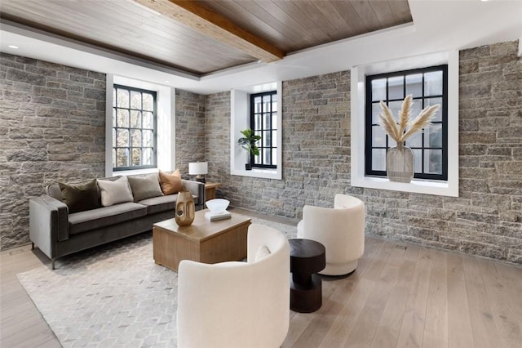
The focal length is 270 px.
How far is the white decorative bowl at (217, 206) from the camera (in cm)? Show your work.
Endpoints: (205, 205), (229, 203)
Actual span ≈ 29.6 cm
Span in pixels = √((229 - 205)² + (205 - 203)²) = 24 px
Distance from the camera = focal length · actual span / span in pixels = 270 · 29.6 / 24 = 333.0 cm
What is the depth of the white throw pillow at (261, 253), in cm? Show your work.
Endpoints: (254, 260), (270, 251)
Actual span ≈ 12.2 cm
Span in pixels = √((270 - 254)² + (260 - 251)²) = 18 px
Distance from the camera = focal length · actual span / span in pixels = 270 · 12.2 / 18 = 183.0 cm
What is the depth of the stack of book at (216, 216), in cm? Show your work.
Endpoints: (205, 216), (231, 216)
Actual span ≈ 31.7 cm
Span in pixels = 231 - 205 = 26 px
Distance from the camera = focal length · actual span / span in pixels = 270 · 31.7 / 26 = 329.2 cm
